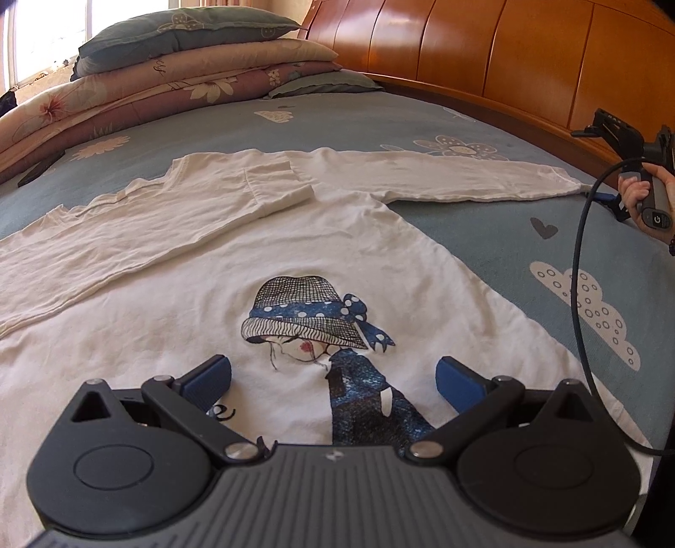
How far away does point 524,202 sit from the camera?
1.043 feet

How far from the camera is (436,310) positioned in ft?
0.610

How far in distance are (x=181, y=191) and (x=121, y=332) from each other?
0.186 metres

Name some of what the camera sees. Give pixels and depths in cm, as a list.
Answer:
- blue bedsheet [529,207]: 30.9 cm
- white shirt [177,304]: 17.9 cm
- wooden headboard [485,63]: 61.5 cm
- printed girl [312,321]: 17.4 cm

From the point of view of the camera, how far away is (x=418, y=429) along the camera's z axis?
0.130 meters

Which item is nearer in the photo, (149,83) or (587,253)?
(587,253)

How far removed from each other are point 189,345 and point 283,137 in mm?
389

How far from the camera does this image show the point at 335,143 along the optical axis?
42.4 cm

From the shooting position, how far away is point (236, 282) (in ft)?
0.643

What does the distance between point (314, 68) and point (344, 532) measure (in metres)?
1.115

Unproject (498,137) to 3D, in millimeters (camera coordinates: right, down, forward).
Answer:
(363, -325, 570)

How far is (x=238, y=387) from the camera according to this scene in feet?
0.463

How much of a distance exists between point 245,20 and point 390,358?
39.83 inches

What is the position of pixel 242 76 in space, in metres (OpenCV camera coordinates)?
(-0.274, -0.623, 0.762)

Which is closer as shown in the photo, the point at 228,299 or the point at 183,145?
the point at 228,299

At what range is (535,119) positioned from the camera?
546mm

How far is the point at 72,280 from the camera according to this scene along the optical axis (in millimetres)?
190

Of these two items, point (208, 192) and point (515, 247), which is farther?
point (208, 192)
